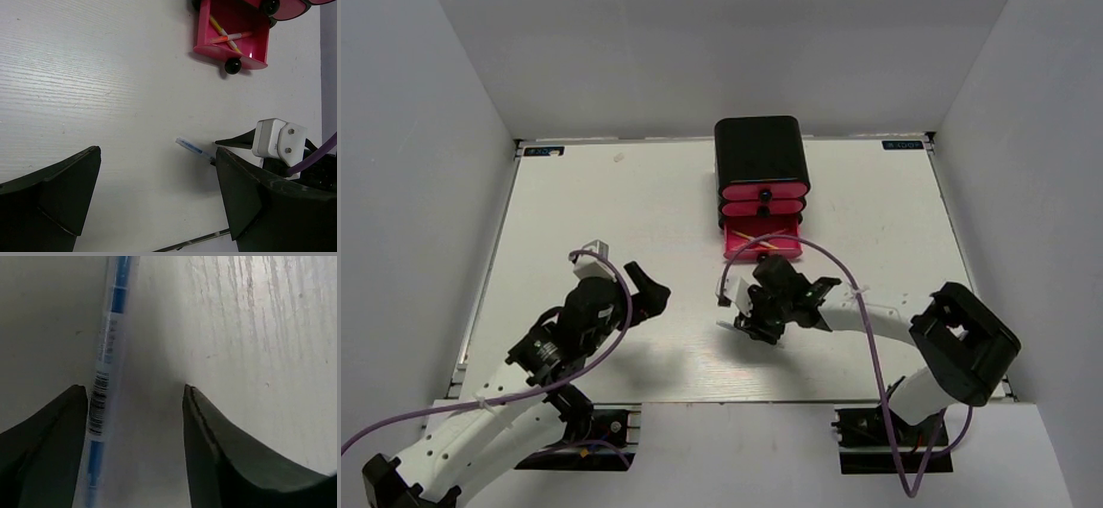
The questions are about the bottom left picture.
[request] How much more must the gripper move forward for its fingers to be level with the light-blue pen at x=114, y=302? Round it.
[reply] roughly 0.02 m
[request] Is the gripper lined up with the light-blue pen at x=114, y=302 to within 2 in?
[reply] yes
